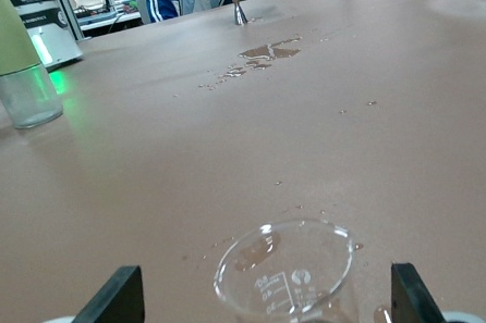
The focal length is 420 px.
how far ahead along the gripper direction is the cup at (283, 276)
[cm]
6 cm.
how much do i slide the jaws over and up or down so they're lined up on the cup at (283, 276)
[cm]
Right by 0 cm, then down by 3 cm.
